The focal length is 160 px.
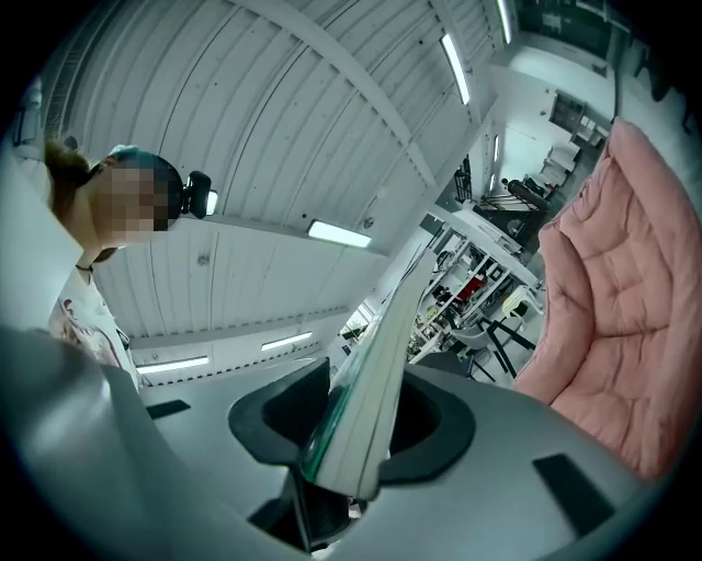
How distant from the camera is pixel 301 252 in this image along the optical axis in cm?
239.7

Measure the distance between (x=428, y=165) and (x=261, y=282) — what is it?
3647 millimetres

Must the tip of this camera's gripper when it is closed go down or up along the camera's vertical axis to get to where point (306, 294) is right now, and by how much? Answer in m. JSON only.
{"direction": "down", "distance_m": 0.262}

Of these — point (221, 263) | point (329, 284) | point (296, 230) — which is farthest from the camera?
point (329, 284)

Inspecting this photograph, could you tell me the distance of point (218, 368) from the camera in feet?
9.288

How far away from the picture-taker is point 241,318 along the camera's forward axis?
2472mm

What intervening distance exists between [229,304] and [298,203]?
1789 millimetres

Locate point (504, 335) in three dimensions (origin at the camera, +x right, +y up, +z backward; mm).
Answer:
(1294, -498, -1089)

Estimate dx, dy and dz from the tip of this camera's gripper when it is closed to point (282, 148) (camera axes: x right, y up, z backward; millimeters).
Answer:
(-706, 1357, -1229)

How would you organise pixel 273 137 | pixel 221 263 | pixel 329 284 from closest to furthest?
pixel 273 137, pixel 221 263, pixel 329 284

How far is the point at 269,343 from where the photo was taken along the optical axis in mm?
2843

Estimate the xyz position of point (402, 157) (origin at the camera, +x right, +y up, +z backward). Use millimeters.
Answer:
(790, 1974, -2292)

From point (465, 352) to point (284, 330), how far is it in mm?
3498

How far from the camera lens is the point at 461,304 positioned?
2.856 m

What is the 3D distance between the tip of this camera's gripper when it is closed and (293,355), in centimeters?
521.6

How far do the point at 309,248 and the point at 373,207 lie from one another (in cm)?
129.5

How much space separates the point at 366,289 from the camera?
414.3 cm

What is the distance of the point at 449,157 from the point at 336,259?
3.373m

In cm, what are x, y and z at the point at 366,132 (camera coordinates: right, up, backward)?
(17.0, 185.3, -169.0)

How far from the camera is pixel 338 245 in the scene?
9.169 ft

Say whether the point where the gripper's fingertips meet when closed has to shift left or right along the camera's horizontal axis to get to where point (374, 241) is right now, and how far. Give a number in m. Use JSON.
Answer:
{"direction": "right", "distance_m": 0.454}

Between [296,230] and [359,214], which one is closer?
[296,230]

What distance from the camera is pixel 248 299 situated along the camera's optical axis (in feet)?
7.648

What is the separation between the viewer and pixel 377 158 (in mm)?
2071

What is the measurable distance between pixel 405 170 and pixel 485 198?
11.323 feet

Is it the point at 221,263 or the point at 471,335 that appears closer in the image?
the point at 471,335

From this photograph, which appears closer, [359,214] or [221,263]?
[221,263]
